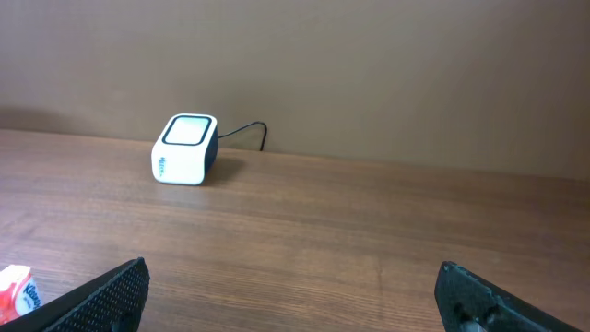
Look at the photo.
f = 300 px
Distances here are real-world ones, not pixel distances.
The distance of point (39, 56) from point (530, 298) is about 91.9 cm.
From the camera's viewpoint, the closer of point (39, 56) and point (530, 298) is point (530, 298).
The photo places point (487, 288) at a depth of 7.3 cm.
